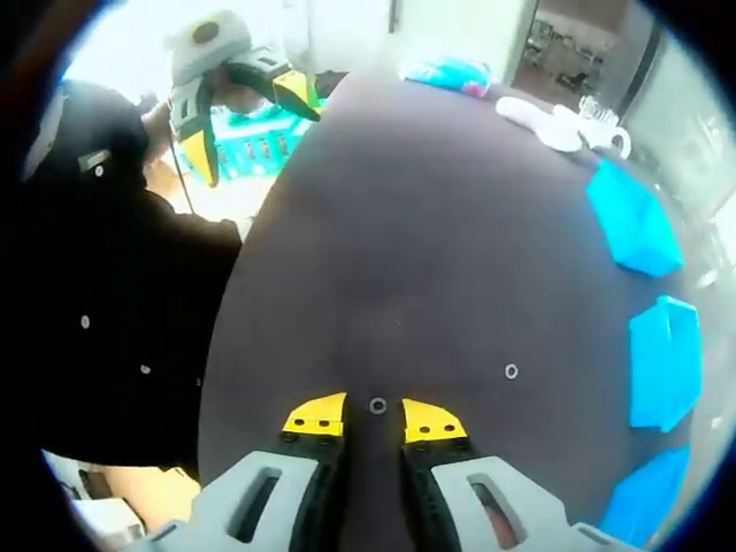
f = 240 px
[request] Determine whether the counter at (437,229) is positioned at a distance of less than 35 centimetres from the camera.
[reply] Yes
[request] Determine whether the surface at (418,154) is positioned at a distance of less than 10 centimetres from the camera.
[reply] No
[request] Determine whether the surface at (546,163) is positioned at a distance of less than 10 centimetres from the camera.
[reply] No
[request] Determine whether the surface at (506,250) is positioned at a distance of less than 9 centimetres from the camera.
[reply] No
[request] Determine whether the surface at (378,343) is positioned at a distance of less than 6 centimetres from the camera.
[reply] No
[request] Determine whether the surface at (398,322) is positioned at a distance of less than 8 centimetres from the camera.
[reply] No
